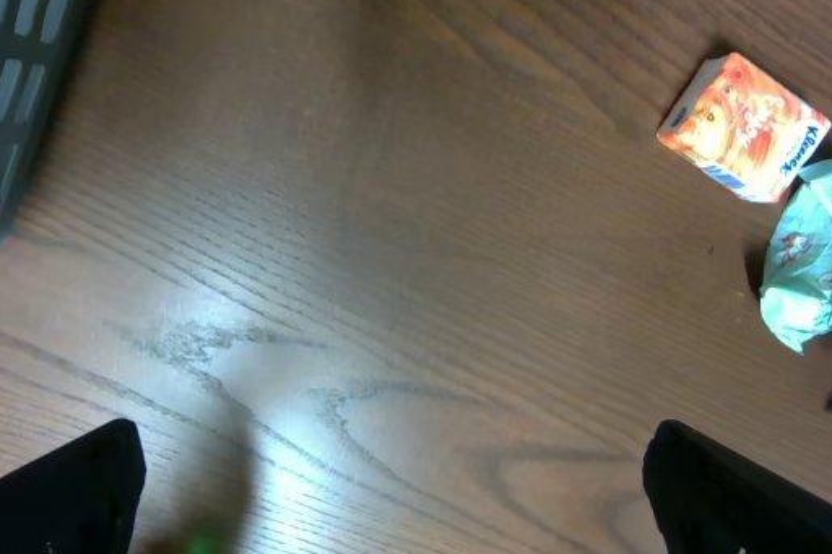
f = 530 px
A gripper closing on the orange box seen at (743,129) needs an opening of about 7.5 cm.
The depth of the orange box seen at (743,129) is 27.9 cm.
